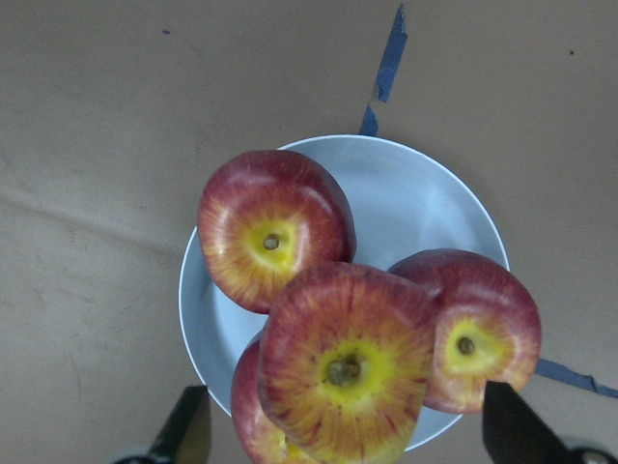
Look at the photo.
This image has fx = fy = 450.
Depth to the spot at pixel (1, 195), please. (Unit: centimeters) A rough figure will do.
I'd say 27 cm.

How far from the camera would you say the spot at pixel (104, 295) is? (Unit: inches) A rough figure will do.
Close to 11 in.

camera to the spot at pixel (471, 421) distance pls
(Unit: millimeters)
The depth is 265 mm.

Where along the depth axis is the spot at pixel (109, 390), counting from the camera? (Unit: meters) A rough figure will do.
Around 0.27 m.

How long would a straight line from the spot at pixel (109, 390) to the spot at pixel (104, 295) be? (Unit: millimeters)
I'd say 59 mm.

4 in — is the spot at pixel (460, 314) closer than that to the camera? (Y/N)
N

